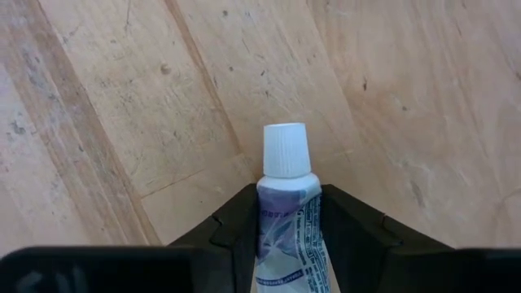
(1) Would a 40 millimeters slot accommodate the cap widthwise?
Solution: Yes
(2) What's the distance from my viewpoint to the cap in mm?
Solution: 89 millimeters
